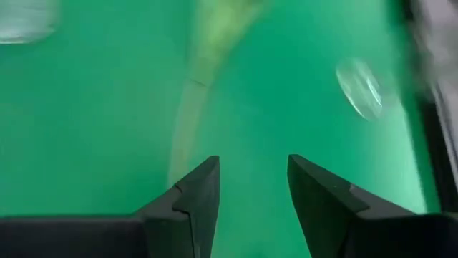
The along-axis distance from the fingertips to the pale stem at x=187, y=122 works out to 0.079 m.
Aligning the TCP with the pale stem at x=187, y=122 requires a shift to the left.
